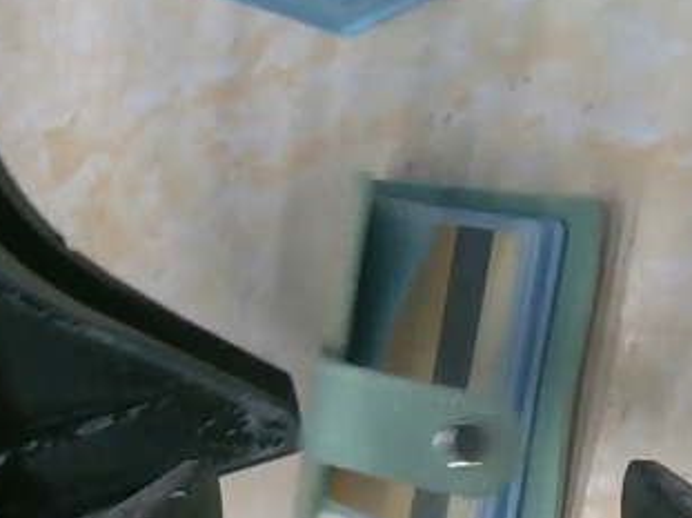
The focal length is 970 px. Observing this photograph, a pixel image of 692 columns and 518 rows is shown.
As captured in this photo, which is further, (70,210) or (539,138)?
(70,210)

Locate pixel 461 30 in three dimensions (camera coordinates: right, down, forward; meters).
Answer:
(0.034, -0.066, 0.282)

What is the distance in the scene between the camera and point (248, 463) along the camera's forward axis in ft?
0.836

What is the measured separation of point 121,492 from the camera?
0.249 metres

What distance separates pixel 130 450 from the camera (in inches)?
9.73

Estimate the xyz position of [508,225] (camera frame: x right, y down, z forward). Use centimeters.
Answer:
(4.3, -0.9, 25.4)

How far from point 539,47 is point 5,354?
158 millimetres

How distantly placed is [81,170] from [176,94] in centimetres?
6.9

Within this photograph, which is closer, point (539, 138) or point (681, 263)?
point (681, 263)

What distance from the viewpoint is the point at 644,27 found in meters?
0.241

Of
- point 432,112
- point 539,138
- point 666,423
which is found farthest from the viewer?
point 432,112

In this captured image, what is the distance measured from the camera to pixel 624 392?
0.767ft

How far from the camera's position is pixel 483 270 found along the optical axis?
25.9cm

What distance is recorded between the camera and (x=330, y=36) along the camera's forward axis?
321mm

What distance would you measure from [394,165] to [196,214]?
0.097m

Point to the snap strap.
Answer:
(406, 441)

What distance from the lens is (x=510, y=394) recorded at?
9.81 inches

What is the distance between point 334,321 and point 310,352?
16 millimetres
